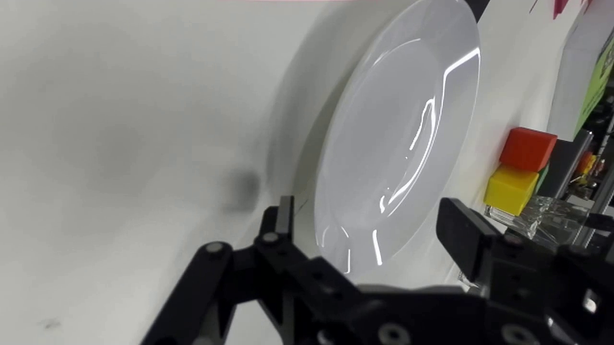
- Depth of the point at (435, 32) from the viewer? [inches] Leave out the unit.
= 8.1
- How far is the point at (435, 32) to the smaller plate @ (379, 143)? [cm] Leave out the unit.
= 7.7
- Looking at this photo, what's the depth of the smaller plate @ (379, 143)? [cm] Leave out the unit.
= 21.9
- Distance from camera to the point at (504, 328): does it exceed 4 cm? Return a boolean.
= true
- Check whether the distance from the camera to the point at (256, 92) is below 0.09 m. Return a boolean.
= false
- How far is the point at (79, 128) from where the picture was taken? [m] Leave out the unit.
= 0.098
